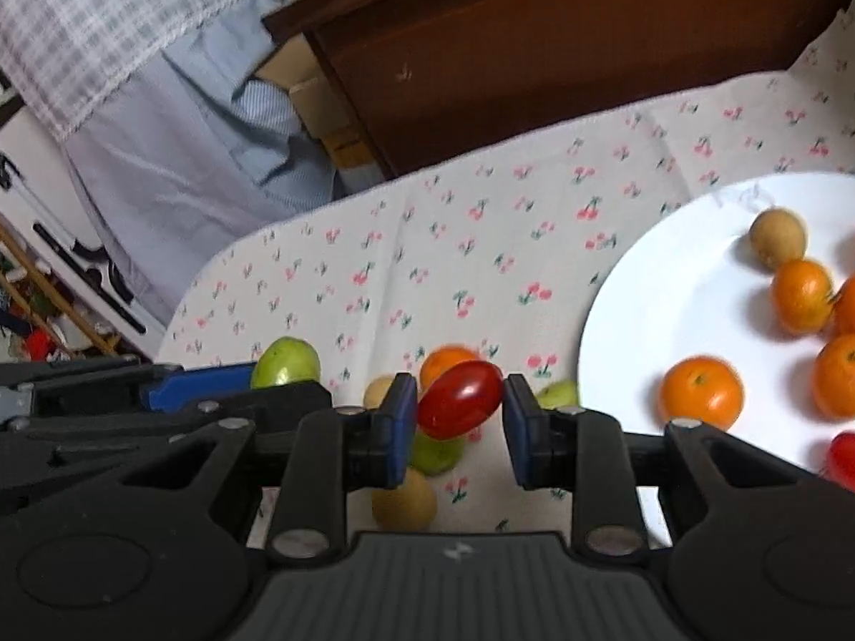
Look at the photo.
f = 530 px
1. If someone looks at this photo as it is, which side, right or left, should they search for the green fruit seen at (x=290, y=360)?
left
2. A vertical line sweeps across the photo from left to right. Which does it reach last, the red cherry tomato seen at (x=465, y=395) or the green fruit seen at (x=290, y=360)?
the red cherry tomato
